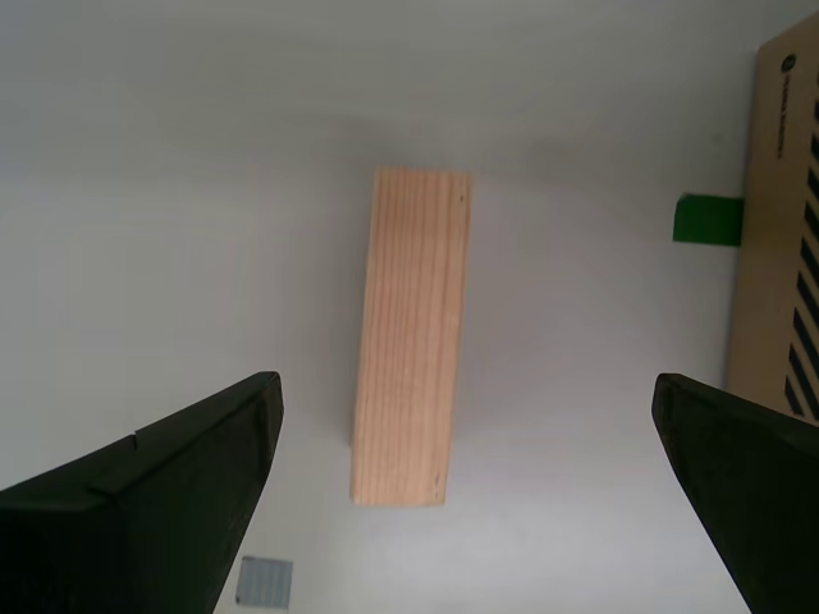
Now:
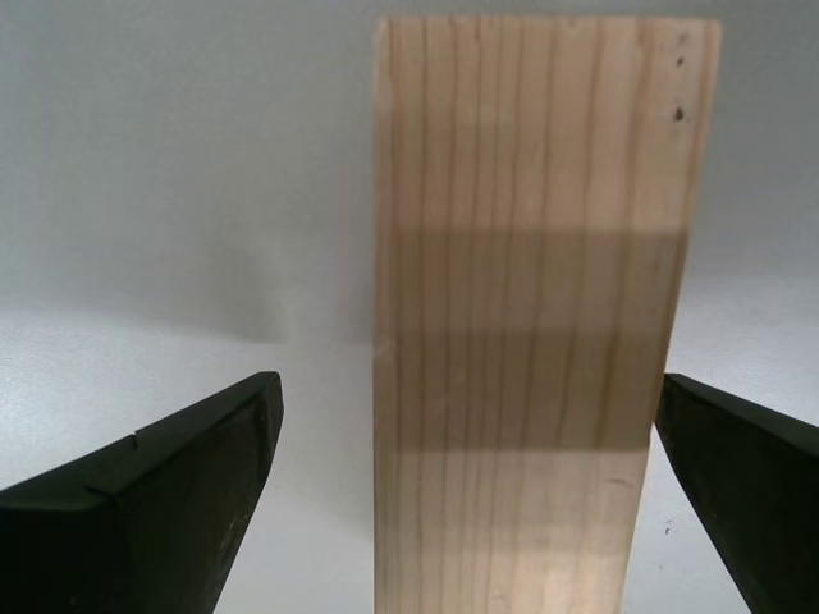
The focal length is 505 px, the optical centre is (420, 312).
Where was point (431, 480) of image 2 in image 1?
[385, 322]
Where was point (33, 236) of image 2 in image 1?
[180, 256]
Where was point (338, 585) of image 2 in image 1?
[321, 477]
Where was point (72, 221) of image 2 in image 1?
[202, 250]
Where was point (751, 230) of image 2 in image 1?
[540, 272]
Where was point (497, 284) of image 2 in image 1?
[408, 250]
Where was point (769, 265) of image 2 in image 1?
[550, 289]
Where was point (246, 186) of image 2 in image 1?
[296, 238]
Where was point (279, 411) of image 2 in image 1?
on the gripper
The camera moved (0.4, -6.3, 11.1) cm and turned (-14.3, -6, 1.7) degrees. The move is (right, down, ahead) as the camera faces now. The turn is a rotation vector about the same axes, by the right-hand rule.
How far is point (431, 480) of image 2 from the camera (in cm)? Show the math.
In image 1: (385, 322)
Lens distortion: small
With the camera's turn undone = (385, 322) rotated by (14.3, 6, -1.7) degrees = (436, 194)
Disparity in y = 194 - 480 = -286 px
Pixels from centre = 194 - 312 = -118 px
Depth = (focal length * move down - pixels from centre * move ahead) / disparity = (505 * (-6.3) - (-118) * 11.1) / (-286) = (-3181.5 - (-1309.8)) / (-286) = -1871.7 / (-286) = 6.5 cm
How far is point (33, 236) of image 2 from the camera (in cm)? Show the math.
In image 1: (180, 256)
Lens distortion: small
With the camera's turn undone = (180, 256) rotated by (14.3, 6, -1.7) degrees = (227, 134)
Disparity in x = 227 - 33 = 194 px
Pixels from centre = 227 - 420 = -193 px
Depth = (focal length * move right - pixels from centre * move ahead) / disparity = (505 * 0.4 - (-193) * 11.1) / 194 = (202 - (-2142.3)) / 194 = 2344.3 / 194 = 12.1 cm
